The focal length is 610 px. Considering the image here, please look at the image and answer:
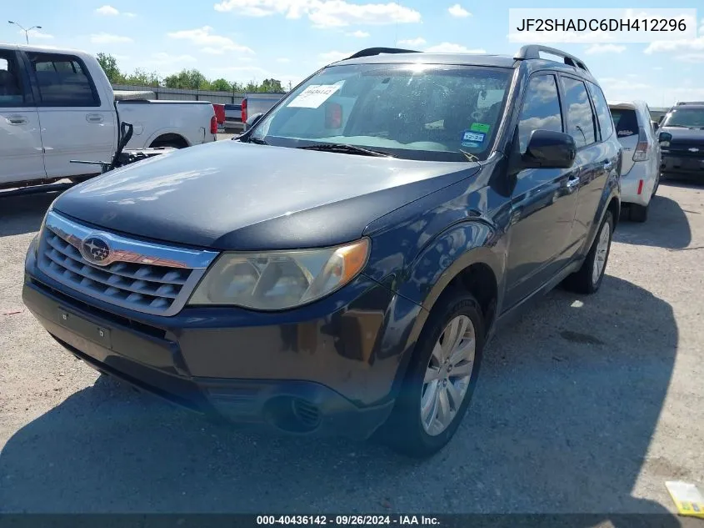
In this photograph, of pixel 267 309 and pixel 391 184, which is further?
pixel 391 184

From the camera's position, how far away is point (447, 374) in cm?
285

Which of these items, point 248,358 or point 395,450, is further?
point 395,450

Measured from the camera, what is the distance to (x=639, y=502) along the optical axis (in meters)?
2.63

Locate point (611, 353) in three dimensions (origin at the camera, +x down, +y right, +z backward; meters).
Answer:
(0.61, 1.79, -4.18)

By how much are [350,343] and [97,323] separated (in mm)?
987

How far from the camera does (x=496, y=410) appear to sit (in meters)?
3.32

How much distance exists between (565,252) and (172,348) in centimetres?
293

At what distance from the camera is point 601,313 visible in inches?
195

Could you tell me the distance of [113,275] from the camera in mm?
2299

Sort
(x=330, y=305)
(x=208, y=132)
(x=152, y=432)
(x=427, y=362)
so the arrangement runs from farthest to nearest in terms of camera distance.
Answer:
(x=208, y=132)
(x=152, y=432)
(x=427, y=362)
(x=330, y=305)

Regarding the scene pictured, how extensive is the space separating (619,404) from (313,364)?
221 centimetres

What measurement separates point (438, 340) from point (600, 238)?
3.09 metres

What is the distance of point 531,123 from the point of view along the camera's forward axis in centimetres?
349

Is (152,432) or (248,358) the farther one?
(152,432)

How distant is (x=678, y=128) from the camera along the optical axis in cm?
1328

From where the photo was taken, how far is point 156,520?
2.37 metres

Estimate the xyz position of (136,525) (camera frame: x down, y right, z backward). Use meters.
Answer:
(1.01, -0.83, -2.34)

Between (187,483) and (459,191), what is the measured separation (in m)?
1.73

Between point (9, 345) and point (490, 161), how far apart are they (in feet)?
10.1

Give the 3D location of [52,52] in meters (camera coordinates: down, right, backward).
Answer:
(-2.53, -3.57, -7.25)

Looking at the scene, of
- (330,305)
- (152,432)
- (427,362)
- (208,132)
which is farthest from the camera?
(208,132)

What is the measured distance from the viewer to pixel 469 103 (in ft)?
10.9
